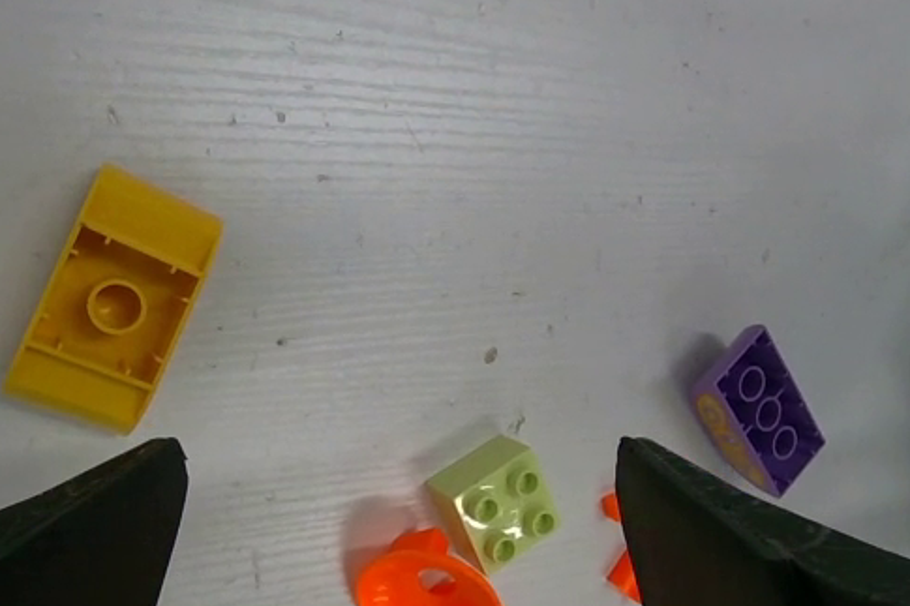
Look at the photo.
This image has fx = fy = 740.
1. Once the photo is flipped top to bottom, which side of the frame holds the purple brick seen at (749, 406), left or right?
right
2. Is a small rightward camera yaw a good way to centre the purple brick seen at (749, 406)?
yes
